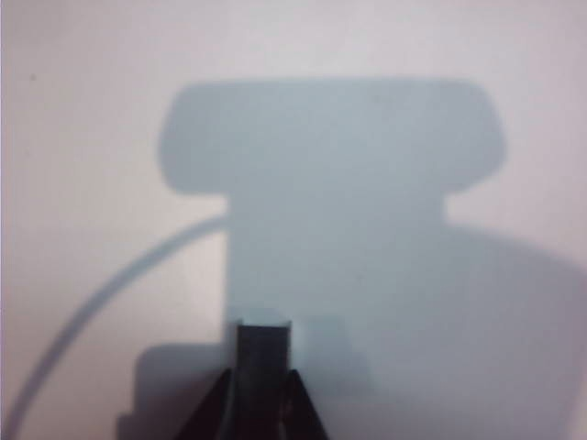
- estimated depth of the surface at (314, 389): 10.2 centimeters.
- point-to-point distance the surface at (485, 19)–the shadowed worktop at (206, 137): 7.1 centimeters.
- the shadowed worktop at (206, 137) observed depth: 10.0 centimeters.
- distance between the surface at (552, 19) and the surface at (157, 310): 11.6 centimeters.
- point-to-point distance the surface at (314, 389)–the surface at (155, 56): 8.9 centimeters.
